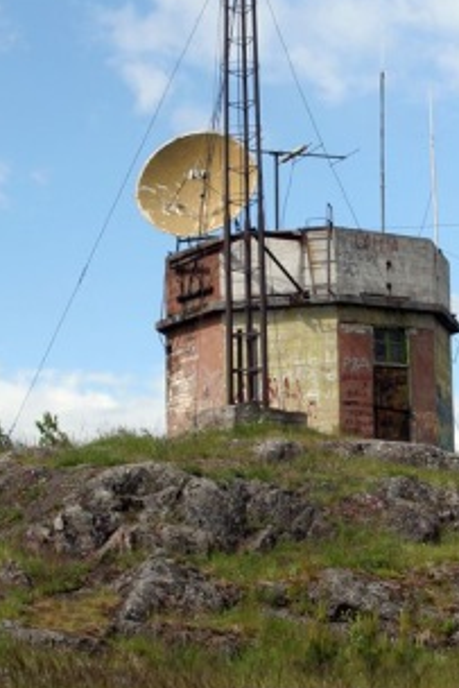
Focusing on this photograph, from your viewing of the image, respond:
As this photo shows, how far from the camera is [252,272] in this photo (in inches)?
1351

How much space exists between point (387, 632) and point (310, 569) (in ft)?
9.02

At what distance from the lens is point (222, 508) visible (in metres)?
23.9

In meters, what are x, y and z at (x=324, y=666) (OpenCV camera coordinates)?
(1.18, 4.01, 17.19)

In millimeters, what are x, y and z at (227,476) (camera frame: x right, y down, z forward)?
(-35, 2390, 25018)

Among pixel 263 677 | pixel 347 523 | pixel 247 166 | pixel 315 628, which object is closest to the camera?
pixel 263 677

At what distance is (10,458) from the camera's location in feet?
91.0

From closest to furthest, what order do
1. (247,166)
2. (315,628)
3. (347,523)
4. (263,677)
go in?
(263,677)
(315,628)
(347,523)
(247,166)

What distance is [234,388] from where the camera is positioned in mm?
34232

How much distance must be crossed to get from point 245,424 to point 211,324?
5.98 meters

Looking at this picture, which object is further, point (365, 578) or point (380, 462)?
point (380, 462)

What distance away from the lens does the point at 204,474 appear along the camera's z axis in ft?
81.9

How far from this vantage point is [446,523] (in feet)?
80.4

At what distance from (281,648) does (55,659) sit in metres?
4.36

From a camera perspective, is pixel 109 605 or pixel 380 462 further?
pixel 380 462

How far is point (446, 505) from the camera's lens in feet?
81.9

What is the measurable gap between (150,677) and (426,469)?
54.1 ft

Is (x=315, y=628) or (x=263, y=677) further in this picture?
(x=315, y=628)

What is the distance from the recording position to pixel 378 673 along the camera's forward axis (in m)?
15.6

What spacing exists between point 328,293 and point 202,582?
15.2m

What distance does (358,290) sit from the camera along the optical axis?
1389 inches

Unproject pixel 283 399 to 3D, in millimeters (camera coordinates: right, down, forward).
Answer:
(1387, 1413, 35157)

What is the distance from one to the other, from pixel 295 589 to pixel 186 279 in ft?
56.9
